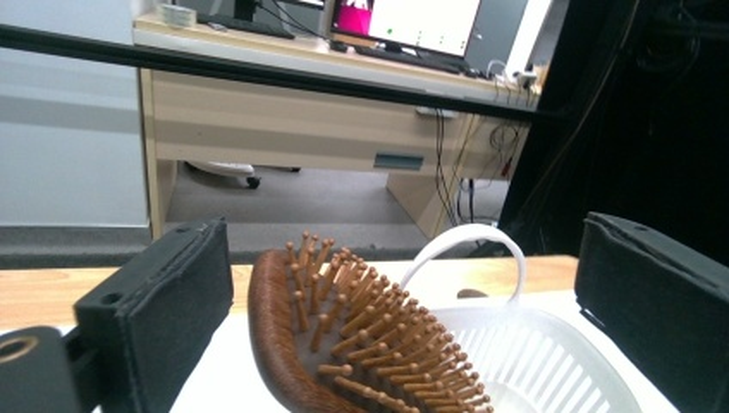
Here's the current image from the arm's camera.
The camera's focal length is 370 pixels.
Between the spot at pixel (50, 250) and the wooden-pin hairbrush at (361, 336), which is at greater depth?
The spot at pixel (50, 250).

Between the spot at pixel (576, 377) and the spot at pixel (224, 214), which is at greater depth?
The spot at pixel (224, 214).

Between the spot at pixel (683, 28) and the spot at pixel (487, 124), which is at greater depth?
The spot at pixel (487, 124).

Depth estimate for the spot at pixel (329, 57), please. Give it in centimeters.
Approximately 123.7 centimetres.

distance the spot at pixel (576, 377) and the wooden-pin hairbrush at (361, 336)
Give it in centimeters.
Approximately 18.4 centimetres.

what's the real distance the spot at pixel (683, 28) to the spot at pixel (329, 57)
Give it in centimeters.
Approximately 105.4 centimetres.

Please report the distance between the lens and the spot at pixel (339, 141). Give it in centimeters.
Approximately 141.5 centimetres.

